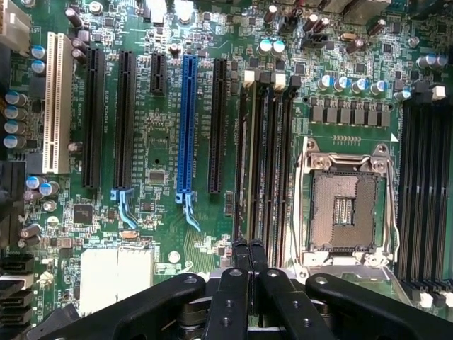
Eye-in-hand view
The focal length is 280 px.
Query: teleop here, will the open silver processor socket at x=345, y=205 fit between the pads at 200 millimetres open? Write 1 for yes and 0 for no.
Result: 1
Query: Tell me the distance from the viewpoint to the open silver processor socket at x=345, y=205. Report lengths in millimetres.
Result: 204 millimetres.
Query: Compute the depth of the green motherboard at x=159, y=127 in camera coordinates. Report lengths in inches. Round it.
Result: 7 inches.
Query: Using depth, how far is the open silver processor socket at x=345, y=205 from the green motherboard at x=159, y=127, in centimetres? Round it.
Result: 14 centimetres.
